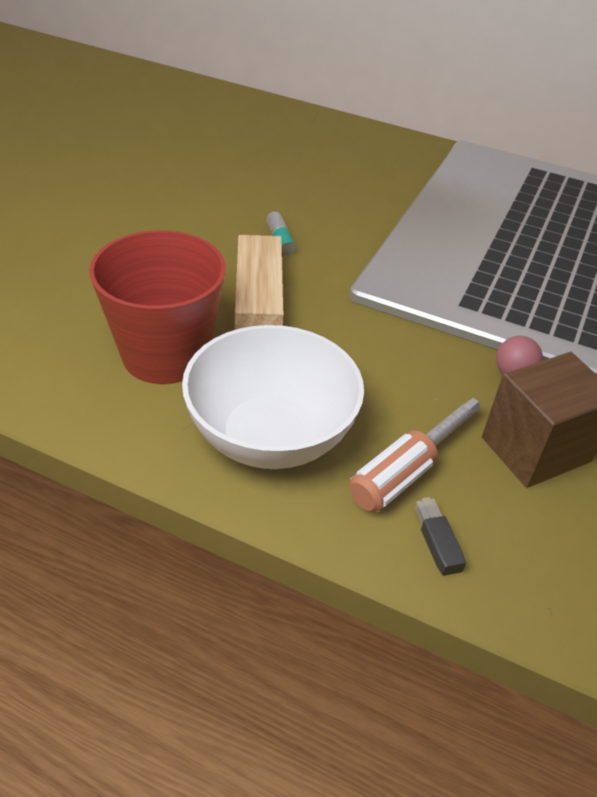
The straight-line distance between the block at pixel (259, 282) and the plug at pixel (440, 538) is 246 mm.
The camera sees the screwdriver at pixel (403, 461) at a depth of 463 mm.
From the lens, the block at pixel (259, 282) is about 580 mm away.
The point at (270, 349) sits 524 mm from the camera.
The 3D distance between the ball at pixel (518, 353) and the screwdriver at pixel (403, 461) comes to 139 mm.
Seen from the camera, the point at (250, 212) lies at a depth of 707 mm.
